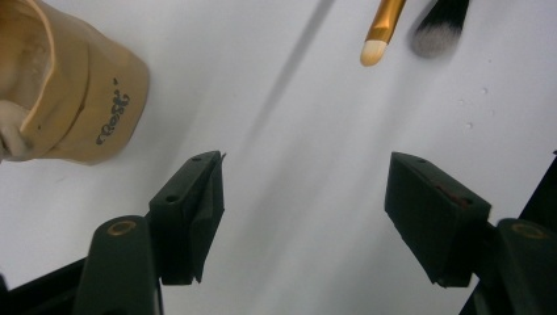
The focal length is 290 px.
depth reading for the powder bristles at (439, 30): 6 in
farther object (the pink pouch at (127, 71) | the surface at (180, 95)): no pink pouch in this image
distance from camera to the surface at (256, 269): 8 in
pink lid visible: no
